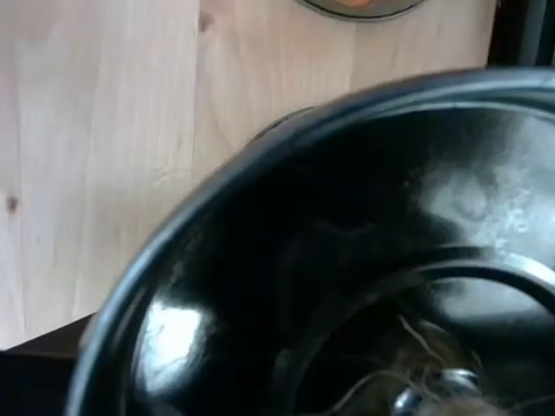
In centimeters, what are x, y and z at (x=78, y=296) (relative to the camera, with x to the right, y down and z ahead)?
(-6.1, 2.7, 12.1)

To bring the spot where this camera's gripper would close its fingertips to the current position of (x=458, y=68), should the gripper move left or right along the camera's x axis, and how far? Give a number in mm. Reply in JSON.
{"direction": "right", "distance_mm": 41}

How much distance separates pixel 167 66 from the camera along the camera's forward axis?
4.44 inches

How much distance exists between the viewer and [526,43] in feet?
0.399

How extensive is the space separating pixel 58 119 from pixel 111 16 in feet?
0.107

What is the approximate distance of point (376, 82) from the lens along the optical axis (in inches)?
4.72

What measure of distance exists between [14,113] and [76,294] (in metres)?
0.055

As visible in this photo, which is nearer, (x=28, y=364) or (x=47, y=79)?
(x=28, y=364)

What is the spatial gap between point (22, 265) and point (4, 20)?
68mm

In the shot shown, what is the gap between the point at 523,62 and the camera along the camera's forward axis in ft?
0.402

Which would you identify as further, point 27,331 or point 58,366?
point 27,331

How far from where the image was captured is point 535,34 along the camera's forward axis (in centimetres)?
12.1

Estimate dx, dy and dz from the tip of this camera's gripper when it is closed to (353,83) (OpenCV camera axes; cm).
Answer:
(0.3, -6.0, 1.1)

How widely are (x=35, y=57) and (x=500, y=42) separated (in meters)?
0.145

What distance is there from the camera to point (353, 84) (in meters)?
0.119

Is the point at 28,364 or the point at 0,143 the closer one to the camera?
the point at 28,364

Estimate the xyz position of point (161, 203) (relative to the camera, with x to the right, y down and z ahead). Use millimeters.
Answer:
(-35, -1, 119)

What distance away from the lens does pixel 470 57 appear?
12.2 centimetres

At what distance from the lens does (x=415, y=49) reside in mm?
119

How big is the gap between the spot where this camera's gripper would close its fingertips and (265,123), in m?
0.054

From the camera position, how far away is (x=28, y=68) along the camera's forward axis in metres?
0.109

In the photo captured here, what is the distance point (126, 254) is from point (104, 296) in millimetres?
15

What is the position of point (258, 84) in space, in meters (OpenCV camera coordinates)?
(-0.005, -0.038, 0.116)
